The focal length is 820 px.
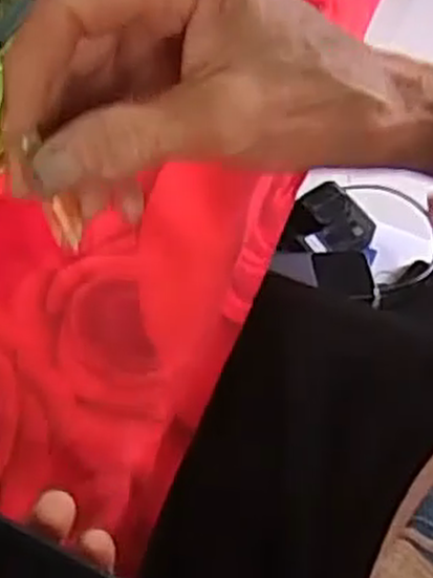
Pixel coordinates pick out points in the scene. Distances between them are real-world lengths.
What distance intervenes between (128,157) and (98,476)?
0.452 ft

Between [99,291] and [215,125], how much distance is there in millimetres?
138

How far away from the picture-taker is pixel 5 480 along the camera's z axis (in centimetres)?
31.3

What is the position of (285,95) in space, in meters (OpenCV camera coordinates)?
(0.020, -0.055, 0.232)

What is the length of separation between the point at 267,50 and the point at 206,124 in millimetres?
28

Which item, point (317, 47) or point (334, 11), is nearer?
point (317, 47)

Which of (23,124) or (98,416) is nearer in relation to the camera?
(23,124)

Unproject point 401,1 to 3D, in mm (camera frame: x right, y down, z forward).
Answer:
(310, -485, 1381)

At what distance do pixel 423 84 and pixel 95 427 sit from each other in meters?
0.173

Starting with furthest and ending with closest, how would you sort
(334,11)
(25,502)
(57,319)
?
(334,11) → (57,319) → (25,502)

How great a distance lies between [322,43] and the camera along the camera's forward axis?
0.782ft

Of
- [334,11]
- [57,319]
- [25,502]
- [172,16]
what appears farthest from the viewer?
[334,11]

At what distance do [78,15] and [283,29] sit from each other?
2.33 inches

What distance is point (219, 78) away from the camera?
0.750 ft

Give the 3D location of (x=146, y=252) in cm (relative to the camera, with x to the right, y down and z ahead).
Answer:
(-3.1, -1.6, 35.9)

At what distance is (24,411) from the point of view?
0.323 metres

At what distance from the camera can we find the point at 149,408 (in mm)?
328

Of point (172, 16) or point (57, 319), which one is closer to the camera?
point (172, 16)

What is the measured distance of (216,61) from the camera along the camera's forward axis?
23.1cm

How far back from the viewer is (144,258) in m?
0.359

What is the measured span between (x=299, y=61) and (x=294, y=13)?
1.5cm

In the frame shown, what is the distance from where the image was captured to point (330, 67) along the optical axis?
23.7 centimetres

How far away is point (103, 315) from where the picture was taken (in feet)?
1.125
